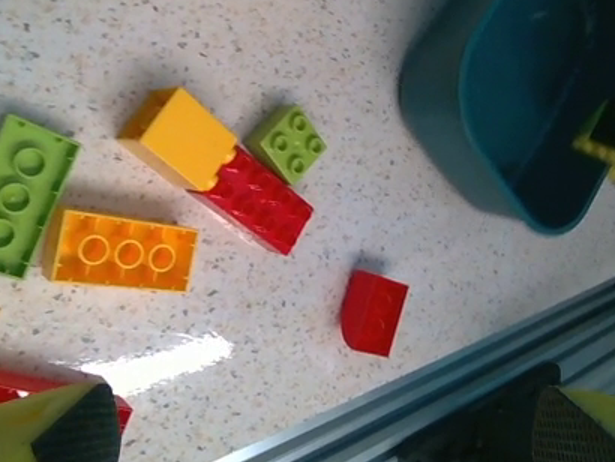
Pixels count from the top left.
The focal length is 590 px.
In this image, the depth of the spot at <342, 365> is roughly 38.4 centimetres.
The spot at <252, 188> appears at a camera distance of 30.1 centimetres.
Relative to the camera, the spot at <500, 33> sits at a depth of 43.2 centimetres.
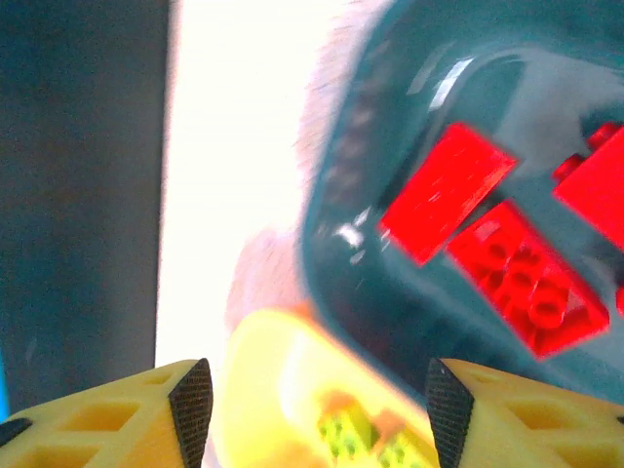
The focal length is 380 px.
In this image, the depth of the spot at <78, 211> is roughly 30.1 centimetres.
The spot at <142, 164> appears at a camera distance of 32.6 centimetres.
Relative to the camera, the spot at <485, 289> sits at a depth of 17.3 centimetres.
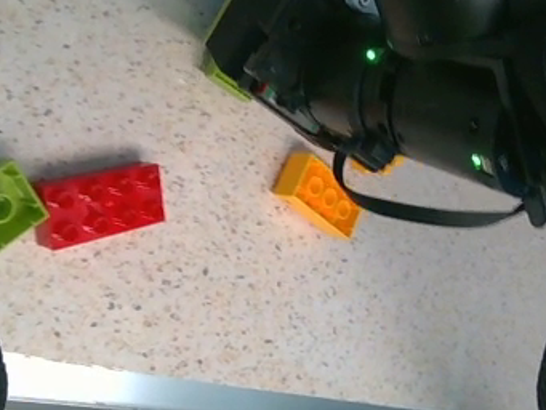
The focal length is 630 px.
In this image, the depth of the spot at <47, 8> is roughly 29.7 centimetres.
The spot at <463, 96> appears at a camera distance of 20.9 centimetres.
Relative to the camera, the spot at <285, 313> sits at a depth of 42.9 centimetres.
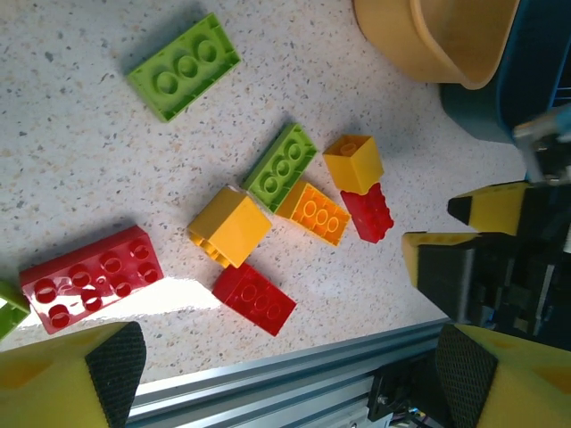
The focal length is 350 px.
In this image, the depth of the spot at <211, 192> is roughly 23.8 centimetres.
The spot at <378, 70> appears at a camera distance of 32.0 centimetres.
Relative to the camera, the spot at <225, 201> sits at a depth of 22.9 centimetres.
